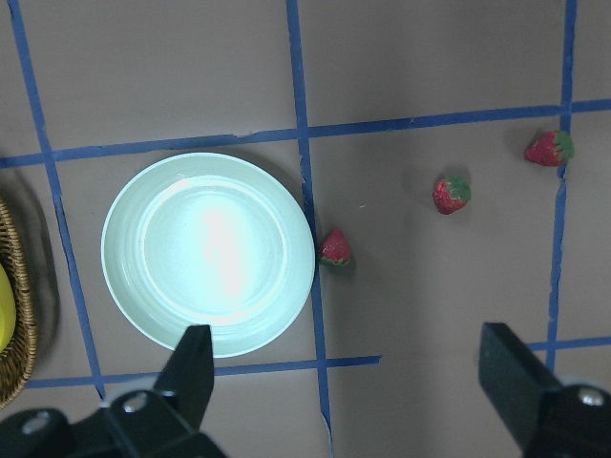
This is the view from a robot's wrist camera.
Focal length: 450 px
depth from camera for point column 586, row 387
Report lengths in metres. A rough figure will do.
0.10 metres
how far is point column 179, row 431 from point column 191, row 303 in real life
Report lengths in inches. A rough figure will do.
15 inches
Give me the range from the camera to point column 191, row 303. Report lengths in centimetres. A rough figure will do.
44 centimetres
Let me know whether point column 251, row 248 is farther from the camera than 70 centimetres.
no
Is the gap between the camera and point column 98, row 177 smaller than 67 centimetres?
yes
